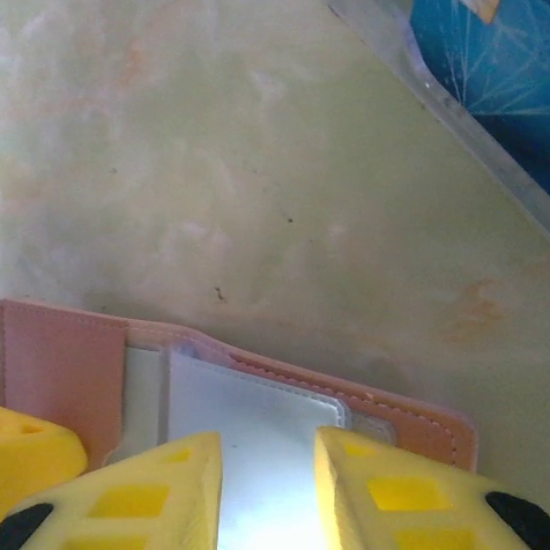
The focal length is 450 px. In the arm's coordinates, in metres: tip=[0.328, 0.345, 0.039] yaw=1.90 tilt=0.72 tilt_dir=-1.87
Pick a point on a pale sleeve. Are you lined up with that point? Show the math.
Pale sleeve: at (268, 492)
Where the gripper would land if it went straight down: (308, 424)
Gap right in the image ≈ -0.013 m
Gap up in the image ≈ -0.021 m
Image right, in the arm's axes = (cos(yaw), sin(yaw)) = (cos(1.90), sin(1.90)) = (-0.323, 0.946)
Image up, in the arm's axes = (-sin(yaw), cos(yaw)) = (-0.946, -0.323)
Move = gap right × image right + gap up × image up = -0.013 × (-0.323, 0.946) + (-0.021) × (-0.946, -0.323) = (0.024, -0.006) m
New position = tip + move = (0.328, 0.345) + (0.024, -0.006) = (0.352, 0.339) m
Length of the move = √(0.024² + (-0.006)²) = 0.025 m
Lined up (within 0.02 m)? 0.025 ≥ 0.02, so no
